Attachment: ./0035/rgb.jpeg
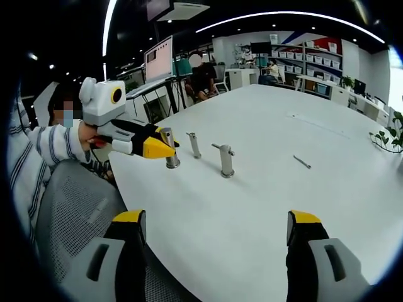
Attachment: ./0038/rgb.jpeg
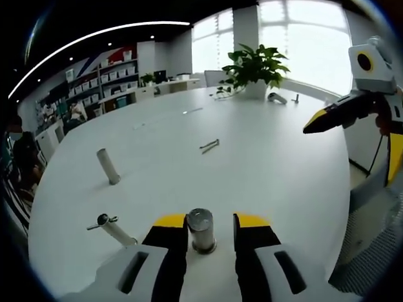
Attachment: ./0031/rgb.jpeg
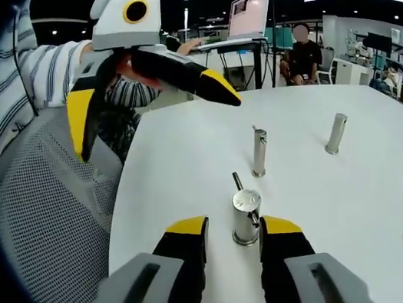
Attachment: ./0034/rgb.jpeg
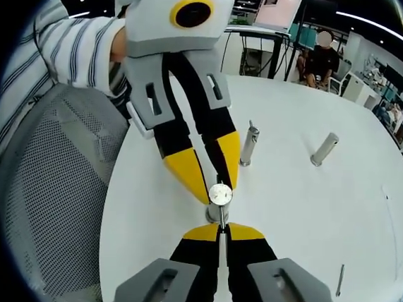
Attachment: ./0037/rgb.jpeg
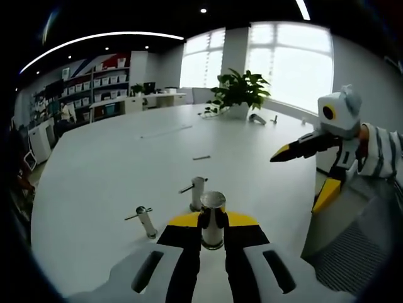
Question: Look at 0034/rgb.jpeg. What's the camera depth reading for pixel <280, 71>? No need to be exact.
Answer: 1545 millimetres.

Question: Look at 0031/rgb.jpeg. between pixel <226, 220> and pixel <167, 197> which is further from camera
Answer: Pixel <167, 197>.

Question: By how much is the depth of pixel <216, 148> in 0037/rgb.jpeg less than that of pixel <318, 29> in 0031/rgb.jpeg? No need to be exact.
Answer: 2777 millimetres.

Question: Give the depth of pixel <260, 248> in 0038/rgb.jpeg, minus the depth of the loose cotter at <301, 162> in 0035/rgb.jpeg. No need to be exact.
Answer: -191 millimetres.

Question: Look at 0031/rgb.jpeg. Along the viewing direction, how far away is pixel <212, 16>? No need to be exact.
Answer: 3975 millimetres.

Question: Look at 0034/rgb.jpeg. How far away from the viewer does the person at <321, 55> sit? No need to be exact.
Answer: 1165 millimetres.

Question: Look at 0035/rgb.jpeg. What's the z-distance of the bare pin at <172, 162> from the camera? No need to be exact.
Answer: 205 millimetres.

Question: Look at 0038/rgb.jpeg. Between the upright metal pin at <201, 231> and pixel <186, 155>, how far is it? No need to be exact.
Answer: 198 millimetres.

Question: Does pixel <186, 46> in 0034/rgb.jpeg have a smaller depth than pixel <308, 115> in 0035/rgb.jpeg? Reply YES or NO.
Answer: YES.

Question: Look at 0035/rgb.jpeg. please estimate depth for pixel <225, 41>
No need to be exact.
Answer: 4331 millimetres.

